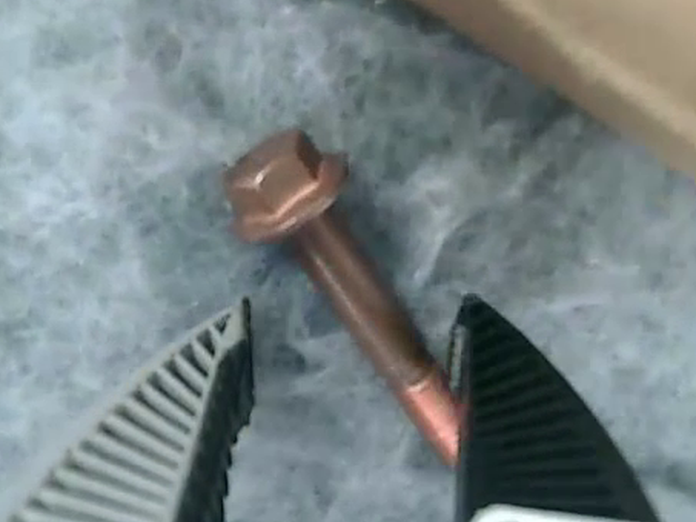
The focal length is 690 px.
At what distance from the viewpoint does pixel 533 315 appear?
0.13 metres

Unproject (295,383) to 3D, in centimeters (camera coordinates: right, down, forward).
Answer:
(-0.9, 2.2, 12.4)

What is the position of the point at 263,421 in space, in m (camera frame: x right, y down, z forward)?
(-0.015, 0.029, 0.125)

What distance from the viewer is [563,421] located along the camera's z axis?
9.7 cm

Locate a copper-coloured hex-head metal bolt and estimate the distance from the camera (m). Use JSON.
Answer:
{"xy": [321, 244], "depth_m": 0.113}

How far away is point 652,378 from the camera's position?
14.2 centimetres

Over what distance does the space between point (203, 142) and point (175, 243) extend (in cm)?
1.7

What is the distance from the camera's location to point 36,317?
0.364 feet

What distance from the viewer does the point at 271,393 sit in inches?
4.86

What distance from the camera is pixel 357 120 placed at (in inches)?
4.54

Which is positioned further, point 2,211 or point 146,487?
point 2,211

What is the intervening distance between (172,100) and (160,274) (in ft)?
0.09

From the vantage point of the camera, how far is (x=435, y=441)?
5.01 inches

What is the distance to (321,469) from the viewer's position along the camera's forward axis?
5.10 inches

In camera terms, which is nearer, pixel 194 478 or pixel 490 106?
pixel 194 478

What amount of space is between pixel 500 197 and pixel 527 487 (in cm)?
5.6

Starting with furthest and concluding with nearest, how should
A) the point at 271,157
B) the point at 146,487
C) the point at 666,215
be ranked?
1. the point at 666,215
2. the point at 271,157
3. the point at 146,487
